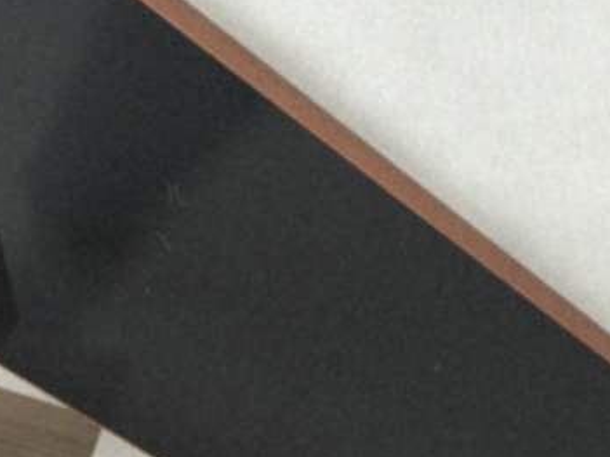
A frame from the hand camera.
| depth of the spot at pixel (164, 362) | 15.2 cm |
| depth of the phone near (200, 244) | 14.0 cm |
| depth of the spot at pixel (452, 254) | 13.8 cm |
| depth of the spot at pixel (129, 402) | 15.7 cm |
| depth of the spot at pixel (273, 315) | 14.6 cm |
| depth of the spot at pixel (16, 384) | 16.8 cm |
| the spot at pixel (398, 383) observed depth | 15.1 cm |
